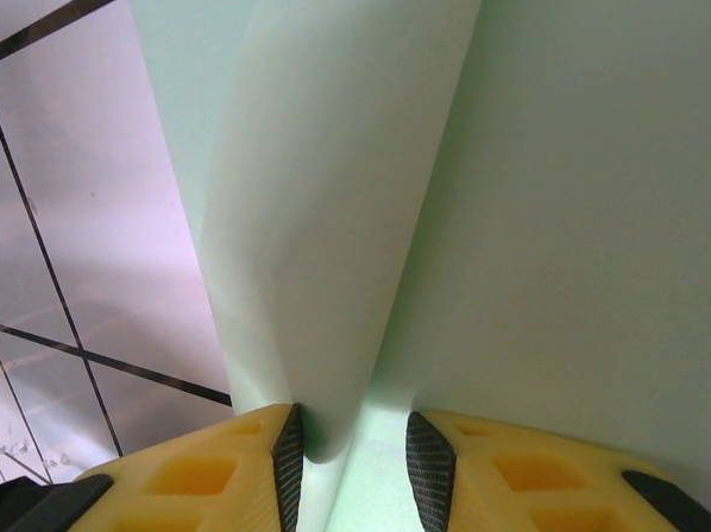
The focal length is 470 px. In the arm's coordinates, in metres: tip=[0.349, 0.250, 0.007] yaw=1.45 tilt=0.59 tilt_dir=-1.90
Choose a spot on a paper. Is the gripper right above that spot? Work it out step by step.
Paper: at (320, 235)
Spot straight below the gripper: (375, 414)
Error right in the image ≈ -0.010 m
Error up in the image ≈ 0.038 m
Image right, in the arm's axes = (cos(yaw), sin(yaw)) = (cos(1.45), sin(1.45)) = (0.121, 0.993)
Image up, in the arm's axes = (-sin(yaw), cos(yaw)) = (-0.993, 0.121)
Move = error right × image right + error up × image up = -0.010 × (0.121, 0.993) + 0.038 × (-0.993, 0.121) = (-0.039, -0.005) m
Target = tip + move = (0.349, 0.250) + (-0.039, -0.005) = (0.310, 0.245) m
Length of the move = √((-0.039)² + (-0.005)²) = 0.039 m
Lined up (within 0.02 m)? 0.039 ≥ 0.02, so no
